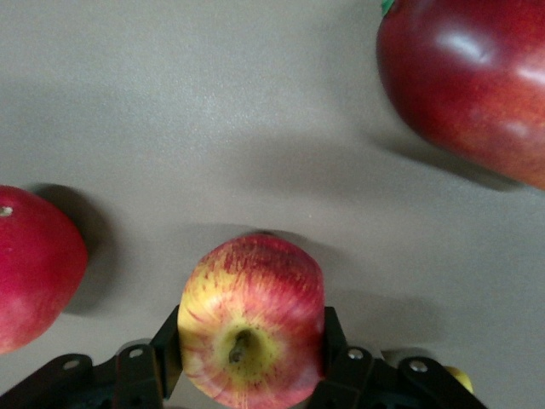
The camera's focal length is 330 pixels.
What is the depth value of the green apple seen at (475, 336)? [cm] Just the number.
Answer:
Not in view
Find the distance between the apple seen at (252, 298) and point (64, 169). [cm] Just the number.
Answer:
13.3
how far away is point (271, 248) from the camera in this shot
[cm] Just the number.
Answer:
15.5
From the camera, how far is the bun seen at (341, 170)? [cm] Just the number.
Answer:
Not found
